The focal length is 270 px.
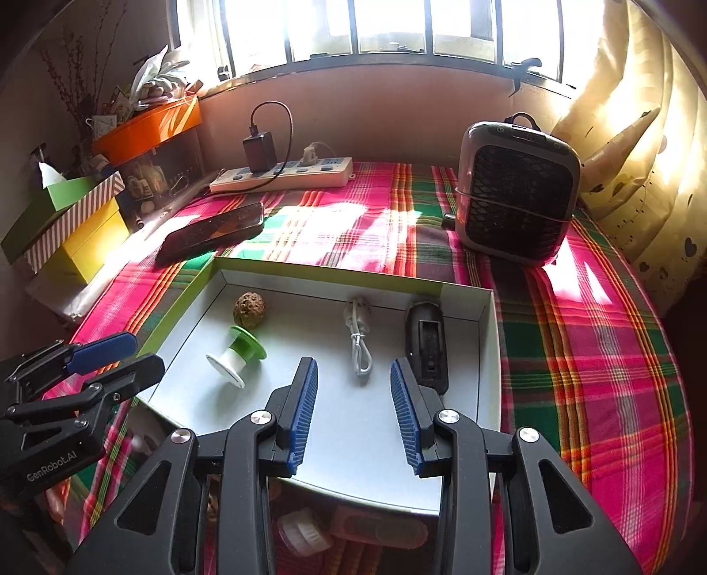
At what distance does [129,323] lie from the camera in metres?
0.233

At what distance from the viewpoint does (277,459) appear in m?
0.065

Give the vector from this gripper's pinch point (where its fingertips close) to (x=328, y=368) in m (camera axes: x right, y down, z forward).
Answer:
(-0.016, 0.013, 0.055)

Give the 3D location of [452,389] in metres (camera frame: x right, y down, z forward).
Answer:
(0.067, 0.060, 0.164)

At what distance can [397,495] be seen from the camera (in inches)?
4.78

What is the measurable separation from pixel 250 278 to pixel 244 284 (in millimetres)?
13

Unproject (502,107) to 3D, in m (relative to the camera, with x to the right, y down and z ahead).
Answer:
(0.284, -0.357, 0.359)

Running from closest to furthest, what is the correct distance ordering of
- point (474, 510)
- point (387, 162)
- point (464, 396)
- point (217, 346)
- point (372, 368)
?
point (474, 510)
point (464, 396)
point (372, 368)
point (217, 346)
point (387, 162)

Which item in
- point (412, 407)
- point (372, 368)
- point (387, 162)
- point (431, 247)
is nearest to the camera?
point (412, 407)

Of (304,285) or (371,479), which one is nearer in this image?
(371,479)

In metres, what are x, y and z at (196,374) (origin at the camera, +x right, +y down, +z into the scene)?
(-0.122, 0.061, 0.184)

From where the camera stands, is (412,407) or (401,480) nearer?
(412,407)

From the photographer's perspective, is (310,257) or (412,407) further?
(310,257)

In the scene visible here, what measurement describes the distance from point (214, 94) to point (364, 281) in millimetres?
612

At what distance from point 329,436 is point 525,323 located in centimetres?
17.7

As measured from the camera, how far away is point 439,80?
14.24 inches

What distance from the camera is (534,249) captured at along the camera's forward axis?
21.3 cm

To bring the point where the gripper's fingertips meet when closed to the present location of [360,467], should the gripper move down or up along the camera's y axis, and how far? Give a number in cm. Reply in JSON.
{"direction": "down", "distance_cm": 6.2}

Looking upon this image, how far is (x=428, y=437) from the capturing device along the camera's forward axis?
0.071 metres

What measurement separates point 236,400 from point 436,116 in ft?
1.758

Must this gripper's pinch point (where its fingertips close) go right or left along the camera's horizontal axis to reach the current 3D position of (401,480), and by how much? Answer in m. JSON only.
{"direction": "right", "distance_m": 0.028}

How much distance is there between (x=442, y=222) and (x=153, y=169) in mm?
552

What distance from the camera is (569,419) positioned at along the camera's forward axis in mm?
132

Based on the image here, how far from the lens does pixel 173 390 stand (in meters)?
0.174

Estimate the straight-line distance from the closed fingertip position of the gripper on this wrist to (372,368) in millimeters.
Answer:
55

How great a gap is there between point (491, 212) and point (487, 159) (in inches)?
1.94

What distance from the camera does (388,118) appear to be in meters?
0.437
